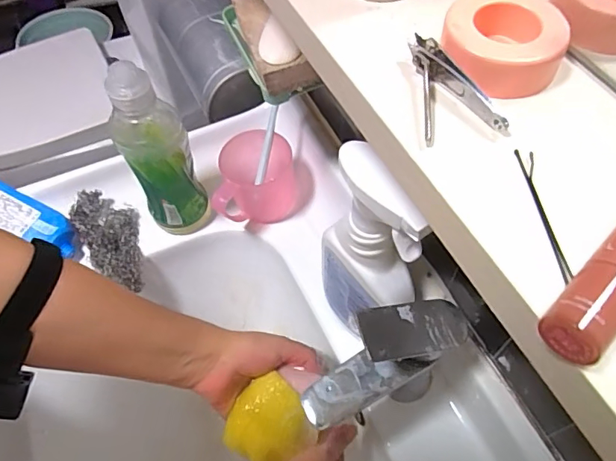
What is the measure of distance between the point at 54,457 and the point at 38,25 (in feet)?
6.721

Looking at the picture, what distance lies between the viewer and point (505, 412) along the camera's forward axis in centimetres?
42.9

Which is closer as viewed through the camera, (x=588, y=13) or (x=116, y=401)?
(x=588, y=13)

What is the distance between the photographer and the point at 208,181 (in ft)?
2.153

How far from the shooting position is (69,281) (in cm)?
36.8

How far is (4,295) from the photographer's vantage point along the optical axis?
0.335m

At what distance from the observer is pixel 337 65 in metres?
0.220

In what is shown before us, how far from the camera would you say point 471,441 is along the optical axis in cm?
47.0

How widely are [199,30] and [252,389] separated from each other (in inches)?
21.98

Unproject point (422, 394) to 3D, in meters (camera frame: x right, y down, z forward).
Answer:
(0.120, 0.171, 0.503)

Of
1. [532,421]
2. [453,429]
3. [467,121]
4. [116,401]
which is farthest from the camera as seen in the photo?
[116,401]

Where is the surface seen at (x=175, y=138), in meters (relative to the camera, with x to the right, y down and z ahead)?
(-0.135, -0.095, 0.507)

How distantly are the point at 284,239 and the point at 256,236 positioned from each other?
0.118 feet

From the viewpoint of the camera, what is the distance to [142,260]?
0.613 metres

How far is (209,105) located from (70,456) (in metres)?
0.477

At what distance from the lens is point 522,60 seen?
0.608ft

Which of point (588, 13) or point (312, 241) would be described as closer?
point (588, 13)

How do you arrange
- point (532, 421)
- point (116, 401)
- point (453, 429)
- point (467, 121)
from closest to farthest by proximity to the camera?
point (467, 121) → point (532, 421) → point (453, 429) → point (116, 401)

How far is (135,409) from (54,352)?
0.928ft

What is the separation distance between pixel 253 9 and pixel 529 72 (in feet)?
1.183

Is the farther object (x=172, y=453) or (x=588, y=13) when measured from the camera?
(x=172, y=453)

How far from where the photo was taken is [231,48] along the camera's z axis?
0.712 metres

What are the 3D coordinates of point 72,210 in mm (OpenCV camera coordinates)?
(-293, -25, 626)
